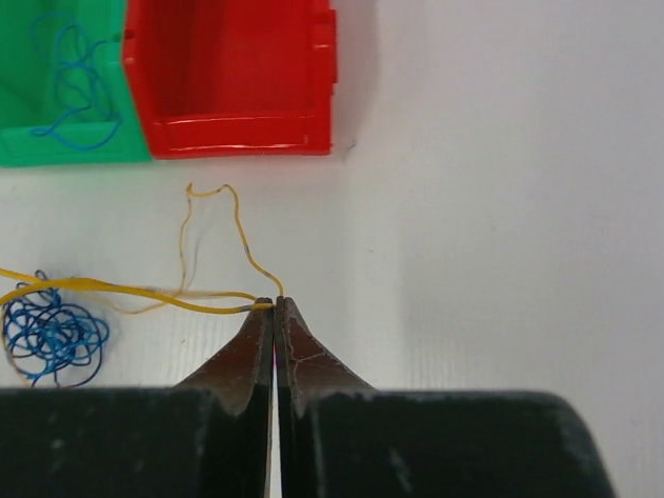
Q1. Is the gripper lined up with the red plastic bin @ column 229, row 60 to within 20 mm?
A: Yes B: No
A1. B

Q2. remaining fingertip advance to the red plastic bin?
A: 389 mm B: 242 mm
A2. B

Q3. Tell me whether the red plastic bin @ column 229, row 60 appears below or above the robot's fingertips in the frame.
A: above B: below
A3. A

